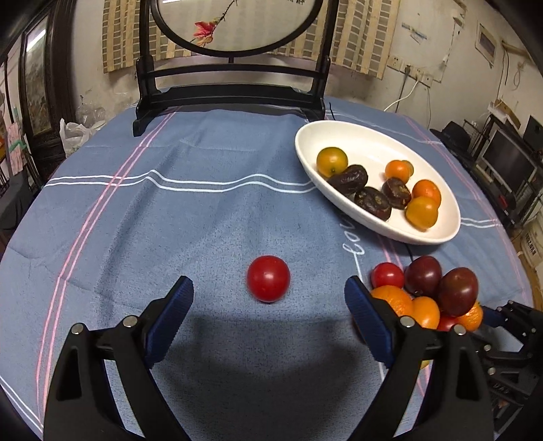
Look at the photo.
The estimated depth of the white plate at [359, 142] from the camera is 12.2in.
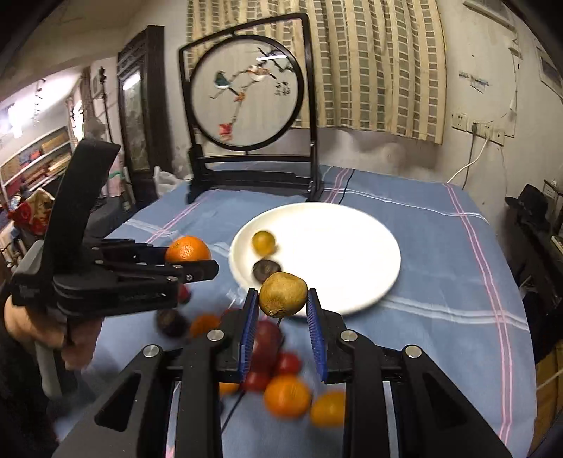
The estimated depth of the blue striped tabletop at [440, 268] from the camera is 11.4in.
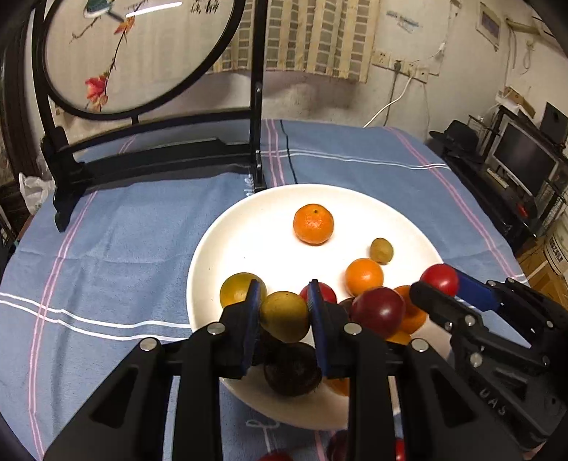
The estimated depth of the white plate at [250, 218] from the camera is 9.3in.
